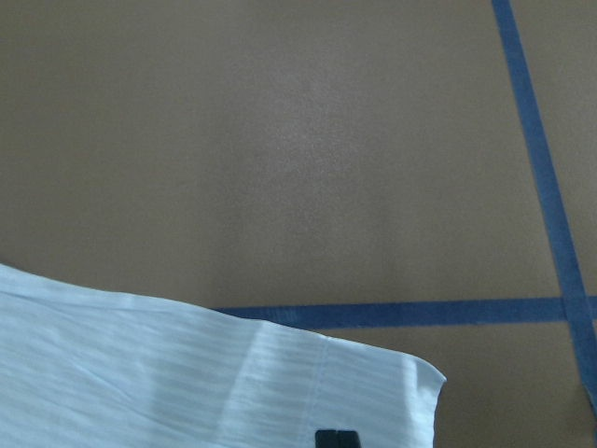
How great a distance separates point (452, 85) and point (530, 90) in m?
0.039

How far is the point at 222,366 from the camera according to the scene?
173 mm

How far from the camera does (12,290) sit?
187 millimetres

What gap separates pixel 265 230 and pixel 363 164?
2.21 inches

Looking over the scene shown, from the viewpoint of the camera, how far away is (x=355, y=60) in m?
0.227

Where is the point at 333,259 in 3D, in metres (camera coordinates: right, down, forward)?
(0.015, 0.016, 0.189)

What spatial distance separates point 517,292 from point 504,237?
0.025m

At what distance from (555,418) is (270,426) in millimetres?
109

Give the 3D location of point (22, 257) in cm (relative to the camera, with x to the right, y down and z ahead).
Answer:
(-12.4, 1.6, 19.4)

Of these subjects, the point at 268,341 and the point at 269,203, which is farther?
the point at 269,203

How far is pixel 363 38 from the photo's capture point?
0.232m

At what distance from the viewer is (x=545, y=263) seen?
18.6 cm

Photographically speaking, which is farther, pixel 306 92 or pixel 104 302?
pixel 306 92

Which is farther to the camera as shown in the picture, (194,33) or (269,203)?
(194,33)

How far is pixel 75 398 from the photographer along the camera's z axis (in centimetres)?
17.0

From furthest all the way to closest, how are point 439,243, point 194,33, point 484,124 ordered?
point 194,33, point 484,124, point 439,243

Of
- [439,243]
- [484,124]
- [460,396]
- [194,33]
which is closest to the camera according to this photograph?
[460,396]

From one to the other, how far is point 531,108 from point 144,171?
0.630 feet

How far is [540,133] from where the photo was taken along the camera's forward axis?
0.684 feet

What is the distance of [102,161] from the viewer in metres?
0.210

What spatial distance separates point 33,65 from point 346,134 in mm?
174

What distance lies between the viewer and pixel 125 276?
0.619 feet

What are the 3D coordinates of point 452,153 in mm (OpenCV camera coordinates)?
(73, -33, 206)
